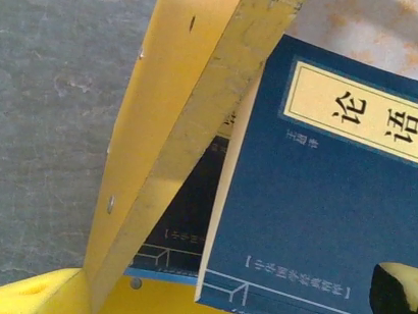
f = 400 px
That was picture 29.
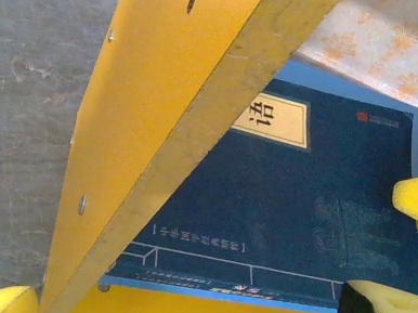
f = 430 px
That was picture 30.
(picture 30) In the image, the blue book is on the right.
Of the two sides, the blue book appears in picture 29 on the right.
